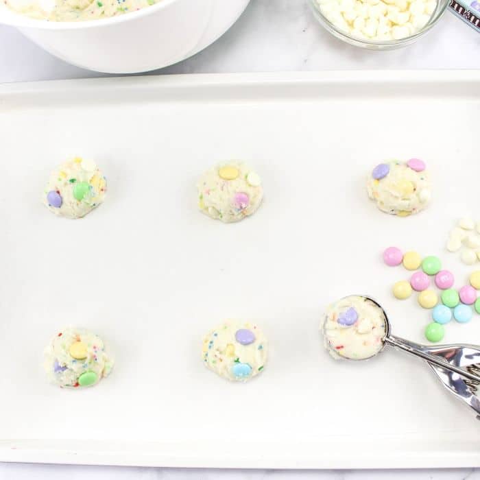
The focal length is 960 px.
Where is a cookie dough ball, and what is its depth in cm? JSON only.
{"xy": [76, 358], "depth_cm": 60.0}
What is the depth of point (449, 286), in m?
0.615
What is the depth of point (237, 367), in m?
0.593
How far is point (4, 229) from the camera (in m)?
0.647
